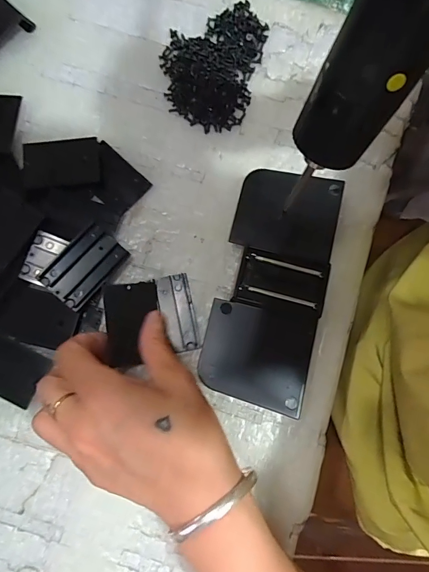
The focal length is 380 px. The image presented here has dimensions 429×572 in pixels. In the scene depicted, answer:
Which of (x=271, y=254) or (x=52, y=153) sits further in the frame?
(x=52, y=153)

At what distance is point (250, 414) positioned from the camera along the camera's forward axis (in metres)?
0.26

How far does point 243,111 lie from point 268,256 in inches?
5.07

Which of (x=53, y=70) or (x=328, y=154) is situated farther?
(x=53, y=70)

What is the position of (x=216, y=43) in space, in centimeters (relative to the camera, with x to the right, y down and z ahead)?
(0.2, -19.8, 31.5)

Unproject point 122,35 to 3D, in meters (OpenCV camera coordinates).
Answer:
(-0.075, -0.205, 0.316)

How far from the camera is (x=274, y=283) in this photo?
254mm

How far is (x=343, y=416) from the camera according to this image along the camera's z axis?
33.0 cm

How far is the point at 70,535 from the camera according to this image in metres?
0.24

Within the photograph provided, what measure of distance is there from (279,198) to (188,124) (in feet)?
0.32

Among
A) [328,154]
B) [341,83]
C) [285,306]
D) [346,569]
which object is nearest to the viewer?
[341,83]

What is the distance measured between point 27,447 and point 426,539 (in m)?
0.27

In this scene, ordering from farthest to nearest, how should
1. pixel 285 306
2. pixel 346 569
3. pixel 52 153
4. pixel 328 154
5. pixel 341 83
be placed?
1. pixel 346 569
2. pixel 52 153
3. pixel 285 306
4. pixel 328 154
5. pixel 341 83

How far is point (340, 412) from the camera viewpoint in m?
0.33

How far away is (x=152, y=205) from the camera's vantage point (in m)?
0.29

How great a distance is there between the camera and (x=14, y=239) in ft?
0.87

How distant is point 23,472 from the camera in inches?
9.91

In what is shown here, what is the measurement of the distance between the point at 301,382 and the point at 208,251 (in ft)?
0.37

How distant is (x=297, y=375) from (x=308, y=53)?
25.8 cm

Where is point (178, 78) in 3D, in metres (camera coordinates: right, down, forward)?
(-0.029, -0.165, 0.307)

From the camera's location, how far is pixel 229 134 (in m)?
0.30

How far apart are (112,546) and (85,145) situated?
11.03 inches

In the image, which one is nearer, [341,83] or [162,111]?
[341,83]
